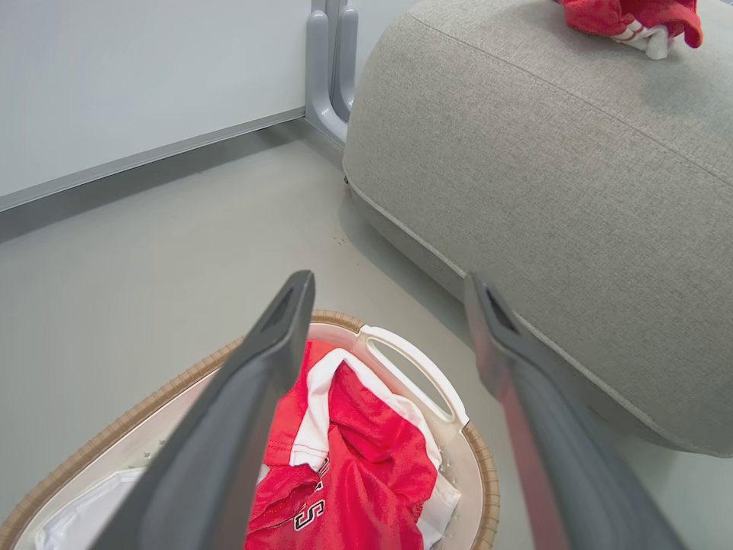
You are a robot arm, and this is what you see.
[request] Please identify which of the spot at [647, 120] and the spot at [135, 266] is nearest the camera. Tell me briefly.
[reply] Should be the spot at [647, 120].
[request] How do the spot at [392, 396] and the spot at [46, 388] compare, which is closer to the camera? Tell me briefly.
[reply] It looks like the spot at [392, 396] is nearer.
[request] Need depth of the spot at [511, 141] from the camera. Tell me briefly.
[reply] Approximately 35.1 cm.
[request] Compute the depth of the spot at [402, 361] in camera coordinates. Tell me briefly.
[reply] Around 44.4 cm.
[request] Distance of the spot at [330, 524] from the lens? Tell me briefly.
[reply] Looks like 27.4 cm.
